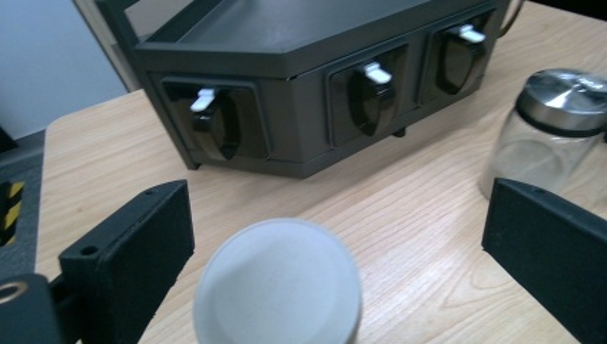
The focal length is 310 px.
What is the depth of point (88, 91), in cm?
150.1
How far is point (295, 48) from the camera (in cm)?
21.3
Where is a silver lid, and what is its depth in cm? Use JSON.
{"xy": [561, 119], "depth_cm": 19.7}
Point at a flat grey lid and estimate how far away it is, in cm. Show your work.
Location: (279, 291)
Endpoints: (199, 280), (360, 280)
Apparent span = 360 - 199 = 161 px
Actual span ~ 5.5 cm
Distance from the camera = focal length * actual span / apparent span = 310 * 5.5 / 161 = 10.6 cm
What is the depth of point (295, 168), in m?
0.292
